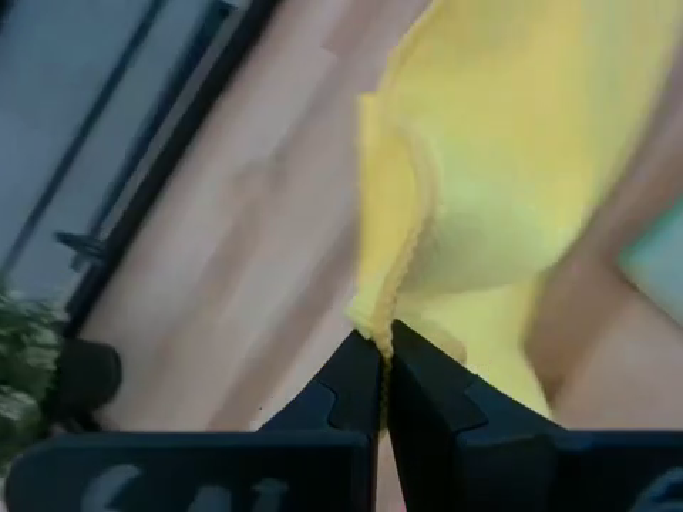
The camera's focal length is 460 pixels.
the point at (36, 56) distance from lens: 199.6 cm.
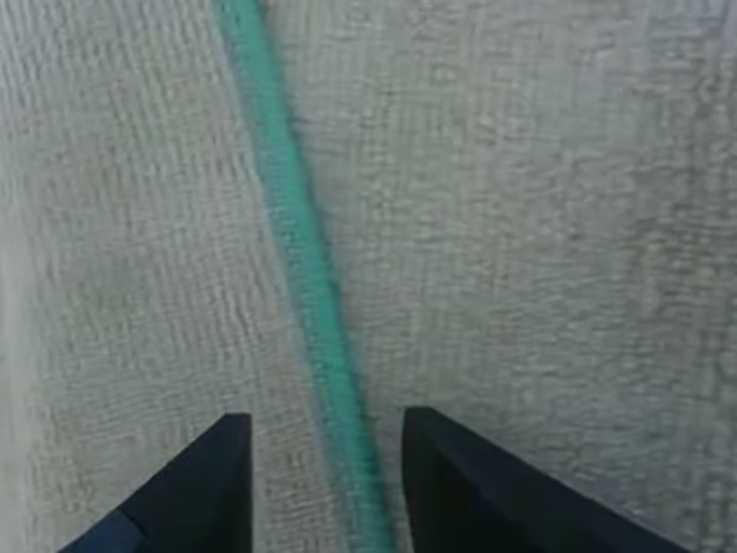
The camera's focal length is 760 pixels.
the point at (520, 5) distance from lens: 11.6 cm.
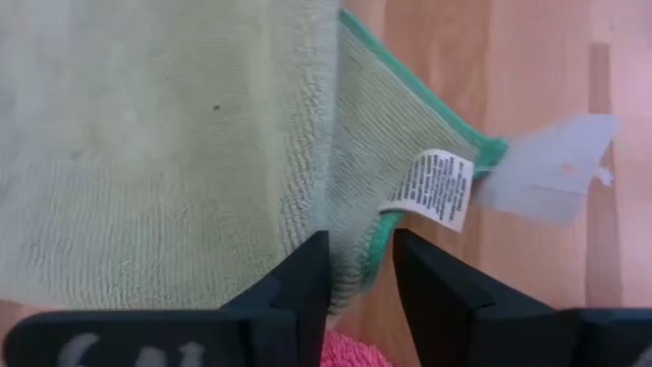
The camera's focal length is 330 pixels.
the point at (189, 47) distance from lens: 13.4 cm.
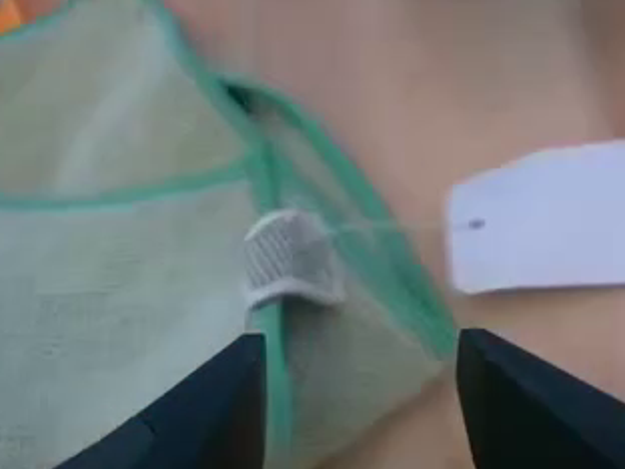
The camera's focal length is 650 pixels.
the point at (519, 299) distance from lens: 15.0 cm.
